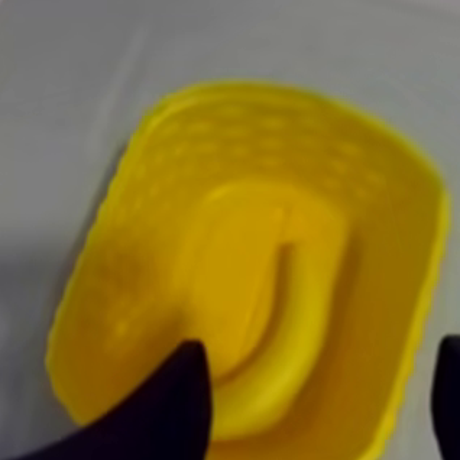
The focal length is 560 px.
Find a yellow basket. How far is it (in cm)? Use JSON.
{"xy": [262, 249], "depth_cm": 42.5}
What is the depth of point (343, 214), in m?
0.43
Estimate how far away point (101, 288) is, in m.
0.33
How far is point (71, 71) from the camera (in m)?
0.46
